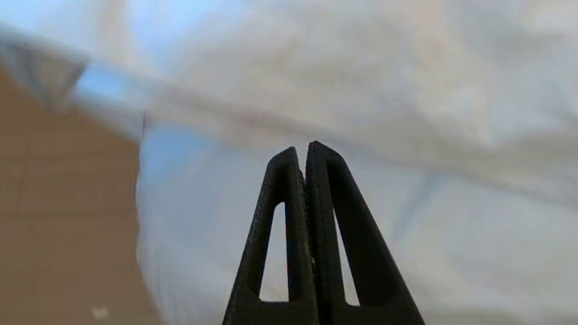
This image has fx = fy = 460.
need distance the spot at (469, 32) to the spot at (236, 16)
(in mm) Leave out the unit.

111

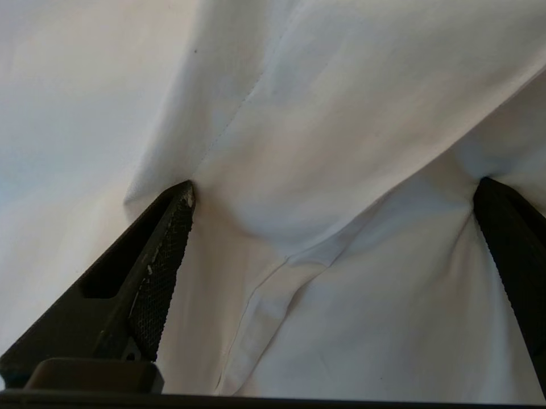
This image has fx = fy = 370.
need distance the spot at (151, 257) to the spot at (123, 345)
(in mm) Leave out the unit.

20

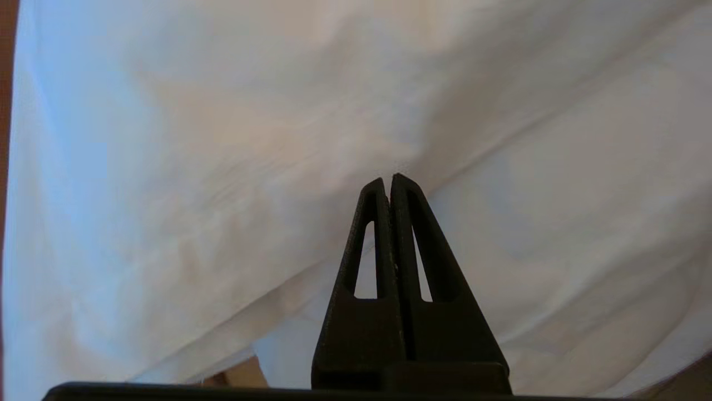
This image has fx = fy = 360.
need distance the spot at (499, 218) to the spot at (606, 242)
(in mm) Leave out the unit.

47

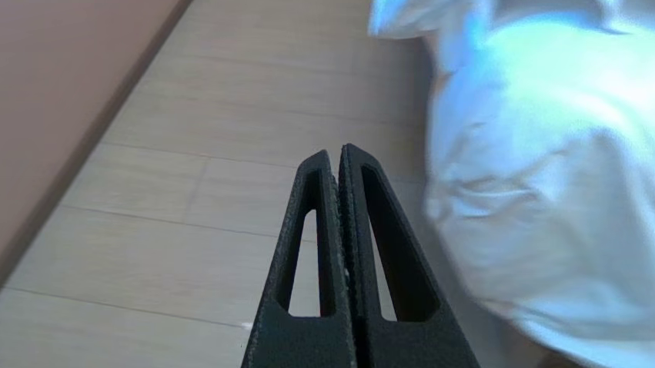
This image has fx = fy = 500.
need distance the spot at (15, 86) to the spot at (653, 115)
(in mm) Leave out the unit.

888

